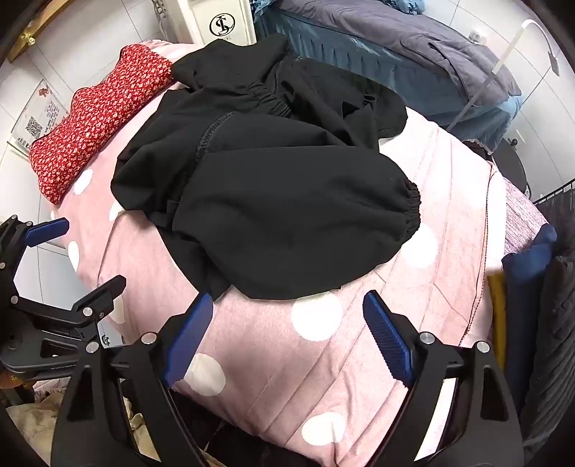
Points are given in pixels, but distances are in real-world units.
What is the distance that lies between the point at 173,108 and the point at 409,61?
869mm

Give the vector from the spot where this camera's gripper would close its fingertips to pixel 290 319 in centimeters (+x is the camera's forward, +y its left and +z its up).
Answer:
(14.9, -0.4, -7.9)

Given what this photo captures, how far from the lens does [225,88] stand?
0.284 meters

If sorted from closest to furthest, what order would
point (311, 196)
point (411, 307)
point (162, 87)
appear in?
point (311, 196), point (411, 307), point (162, 87)

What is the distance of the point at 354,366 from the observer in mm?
251

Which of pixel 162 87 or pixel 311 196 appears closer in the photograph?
pixel 311 196

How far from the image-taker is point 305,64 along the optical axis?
38.0 cm

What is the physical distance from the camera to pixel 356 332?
10.54 inches

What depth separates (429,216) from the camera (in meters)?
0.309

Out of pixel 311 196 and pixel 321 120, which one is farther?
pixel 321 120

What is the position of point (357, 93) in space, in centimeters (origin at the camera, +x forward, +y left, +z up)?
(35.2, -13.8, 27.1)

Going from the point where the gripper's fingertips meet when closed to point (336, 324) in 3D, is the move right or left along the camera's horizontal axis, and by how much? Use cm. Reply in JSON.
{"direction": "right", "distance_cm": 6.5}

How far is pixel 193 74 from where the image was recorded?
32.8 cm

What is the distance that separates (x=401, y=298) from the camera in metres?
0.277

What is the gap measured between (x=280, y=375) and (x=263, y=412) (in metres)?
0.072

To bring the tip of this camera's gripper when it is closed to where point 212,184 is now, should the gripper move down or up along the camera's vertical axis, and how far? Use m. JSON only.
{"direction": "up", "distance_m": 0.087}

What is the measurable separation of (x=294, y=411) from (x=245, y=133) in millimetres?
367

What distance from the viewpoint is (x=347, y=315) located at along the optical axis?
27.4 cm

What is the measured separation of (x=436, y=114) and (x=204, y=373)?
1.075 metres

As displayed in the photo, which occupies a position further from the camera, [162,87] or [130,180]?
[162,87]

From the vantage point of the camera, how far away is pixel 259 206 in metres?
0.221

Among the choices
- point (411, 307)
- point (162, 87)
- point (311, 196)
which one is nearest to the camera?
point (311, 196)

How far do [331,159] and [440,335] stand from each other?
309 millimetres

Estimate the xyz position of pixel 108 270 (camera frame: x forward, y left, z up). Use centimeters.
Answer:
(29.7, 31.8, -6.7)

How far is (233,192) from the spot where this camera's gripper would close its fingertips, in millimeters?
127

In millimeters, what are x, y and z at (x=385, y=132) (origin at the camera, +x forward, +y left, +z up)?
(335, -175, 177)
